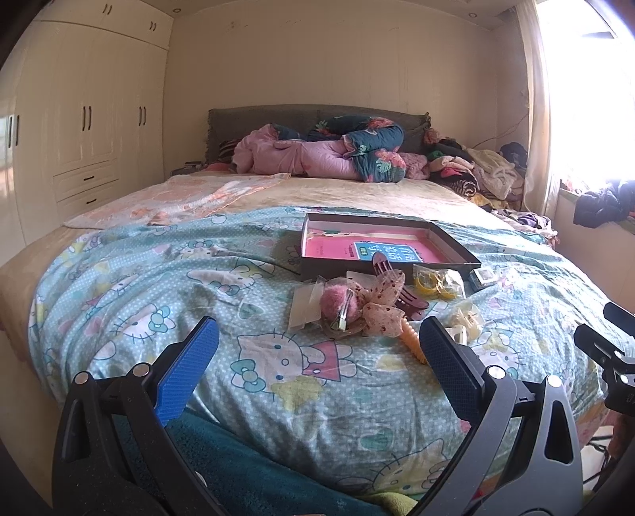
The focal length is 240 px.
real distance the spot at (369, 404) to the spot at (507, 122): 284.3 centimetres.
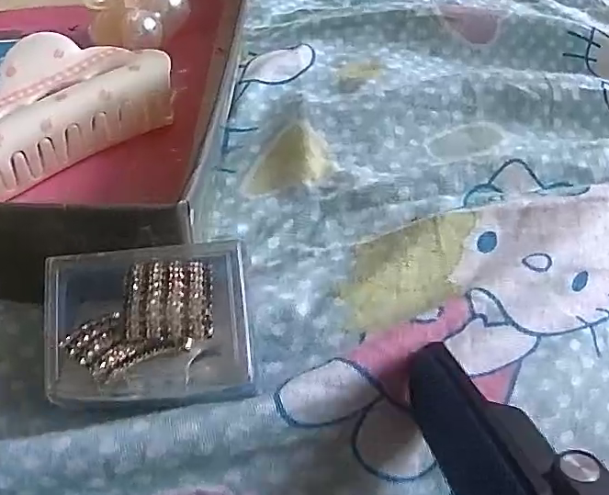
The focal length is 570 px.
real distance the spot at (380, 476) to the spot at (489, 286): 5.5 centimetres.
